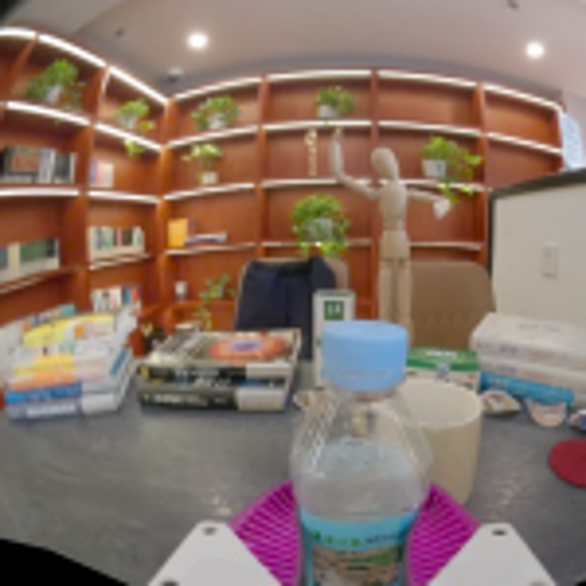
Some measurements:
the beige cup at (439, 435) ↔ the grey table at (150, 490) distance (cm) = 25.5
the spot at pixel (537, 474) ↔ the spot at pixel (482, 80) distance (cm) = 278.2
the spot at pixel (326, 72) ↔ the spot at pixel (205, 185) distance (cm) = 123.4
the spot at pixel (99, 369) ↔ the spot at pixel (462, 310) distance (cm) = 99.9
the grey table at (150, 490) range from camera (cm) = 25.5
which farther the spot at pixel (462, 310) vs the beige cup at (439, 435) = spot at pixel (462, 310)
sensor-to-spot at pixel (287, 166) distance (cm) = 243.6
